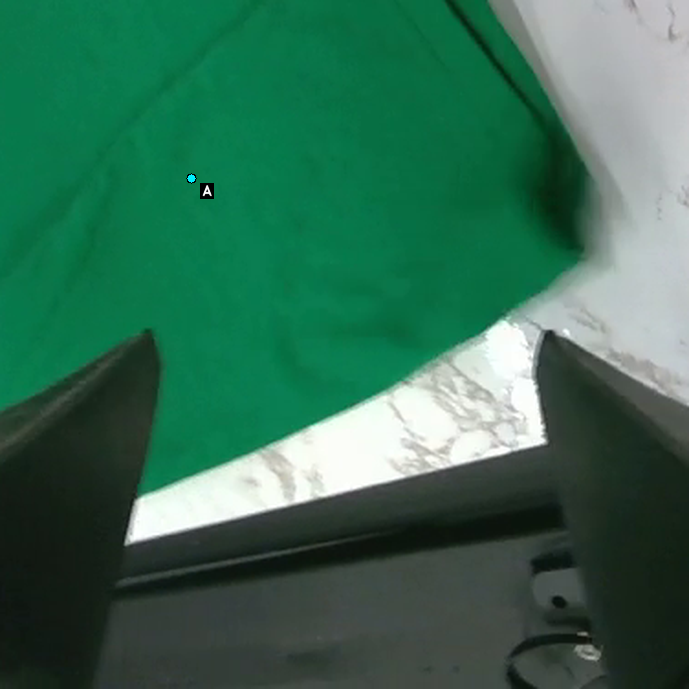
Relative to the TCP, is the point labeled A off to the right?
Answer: nope
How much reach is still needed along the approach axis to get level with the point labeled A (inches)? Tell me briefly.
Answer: Approximately 5.5 inches.
